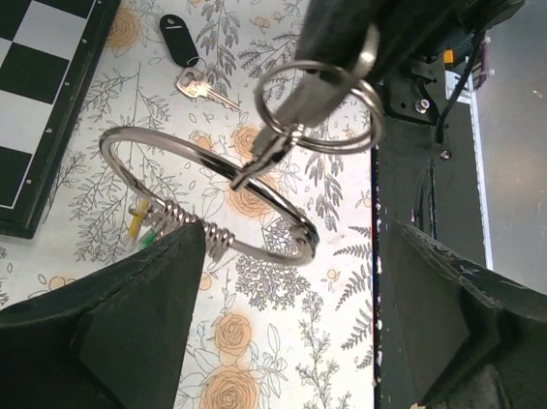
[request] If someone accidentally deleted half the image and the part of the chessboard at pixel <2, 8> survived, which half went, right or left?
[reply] Right.
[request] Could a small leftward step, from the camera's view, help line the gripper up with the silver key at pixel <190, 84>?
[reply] Yes.
